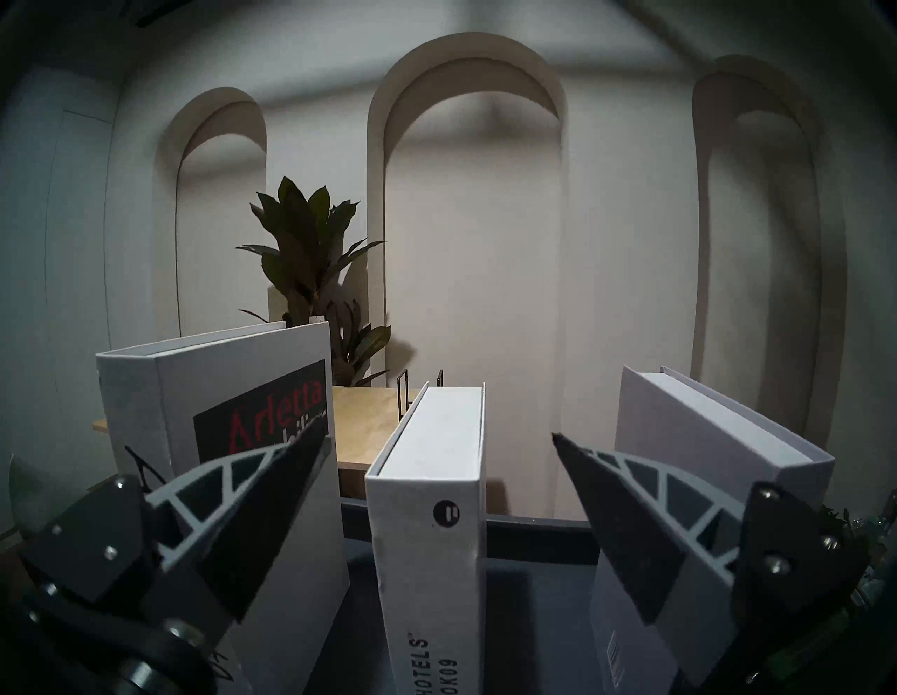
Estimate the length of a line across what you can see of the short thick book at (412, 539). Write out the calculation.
True size ≈ 4.7 cm
Opposite edges: (372, 540), (485, 539)
Size in the image = √((485 − 372)² + (540 − 539)²) = 113 px
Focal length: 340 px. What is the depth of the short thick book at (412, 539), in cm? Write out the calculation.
Distance = focal length × true size / size in the image = 340 × 4.7 / 113 = 14.1 cm
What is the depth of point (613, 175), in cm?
118.6
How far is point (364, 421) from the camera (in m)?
0.995
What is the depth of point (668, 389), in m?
0.183
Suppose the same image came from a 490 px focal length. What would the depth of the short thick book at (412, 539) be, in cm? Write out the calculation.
Distance = focal length × true size / size in the image = 490 × 4.7 / 113 = 20.4 cm
